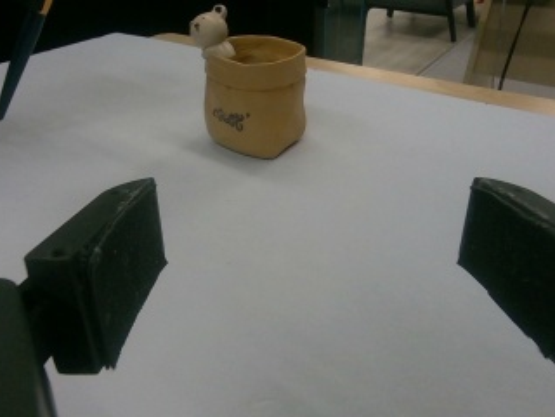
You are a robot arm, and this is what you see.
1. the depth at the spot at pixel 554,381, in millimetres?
156mm
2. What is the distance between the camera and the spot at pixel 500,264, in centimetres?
8.5cm
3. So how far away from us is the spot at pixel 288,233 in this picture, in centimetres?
23.8cm
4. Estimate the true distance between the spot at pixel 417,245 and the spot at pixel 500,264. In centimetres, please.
14.3cm
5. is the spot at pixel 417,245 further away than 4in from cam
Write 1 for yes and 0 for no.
1
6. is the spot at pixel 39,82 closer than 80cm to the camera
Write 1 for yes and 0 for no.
1
